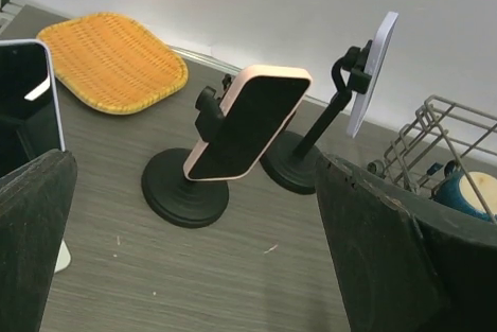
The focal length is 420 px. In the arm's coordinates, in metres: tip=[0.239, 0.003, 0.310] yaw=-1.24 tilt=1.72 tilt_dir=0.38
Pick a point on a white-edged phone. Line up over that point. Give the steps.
White-edged phone: at (12, 109)
Spot straight below the gripper: below the image
Gap right in the image: about -0.107 m
Gap up in the image: about 0.163 m
Image right, in the arm's axes = (cos(yaw), sin(yaw)) = (cos(-1.24), sin(-1.24)) = (0.325, -0.946)
Image up, in the arm's axes = (-sin(yaw), cos(yaw)) = (0.946, 0.325)
Move = gap right * image right + gap up * image up = -0.107 * (0.325, -0.946) + 0.163 * (0.946, 0.325) = (0.119, 0.154) m
New position = tip + move = (0.239, 0.003) + (0.119, 0.154) = (0.358, 0.157) m
Distance to move = sqrt(0.119^2 + 0.154^2) = 0.195 m
Lined up to begin with (within 0.02 m)? 0.195 >= 0.02, so no
